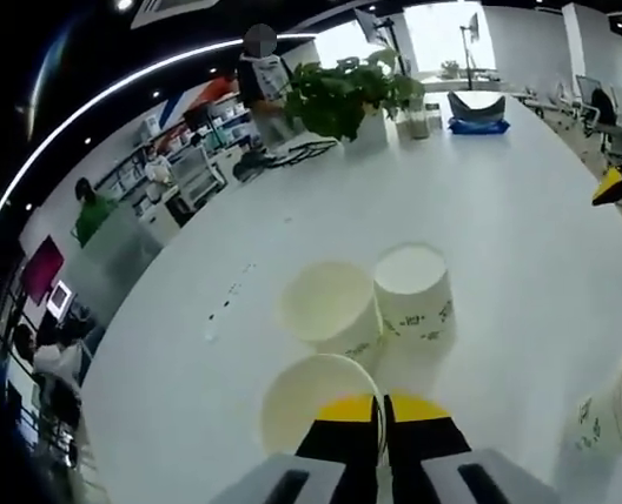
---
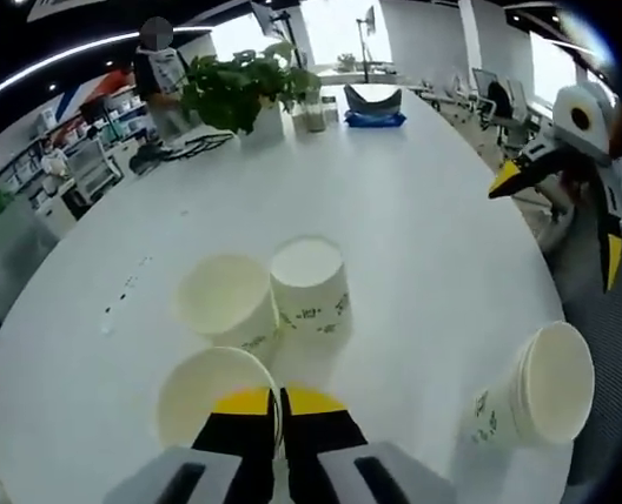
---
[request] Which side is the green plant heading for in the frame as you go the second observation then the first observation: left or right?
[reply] Right
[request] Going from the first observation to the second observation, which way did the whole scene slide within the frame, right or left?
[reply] Left
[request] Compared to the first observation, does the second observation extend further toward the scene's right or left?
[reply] Right
